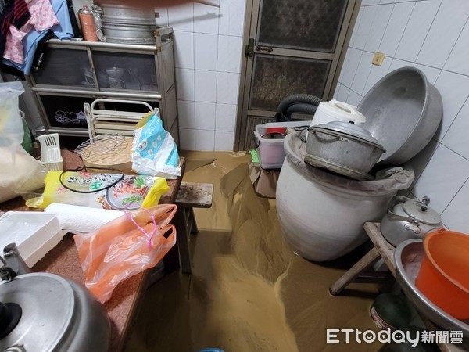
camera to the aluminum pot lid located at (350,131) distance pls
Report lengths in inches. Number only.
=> 44.2
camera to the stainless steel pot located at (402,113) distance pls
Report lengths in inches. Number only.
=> 59.5
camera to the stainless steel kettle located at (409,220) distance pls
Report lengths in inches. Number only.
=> 46.0
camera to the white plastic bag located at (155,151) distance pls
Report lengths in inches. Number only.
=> 49.2
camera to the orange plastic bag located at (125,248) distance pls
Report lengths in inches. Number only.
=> 32.3
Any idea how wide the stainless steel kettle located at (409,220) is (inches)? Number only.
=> 9.8
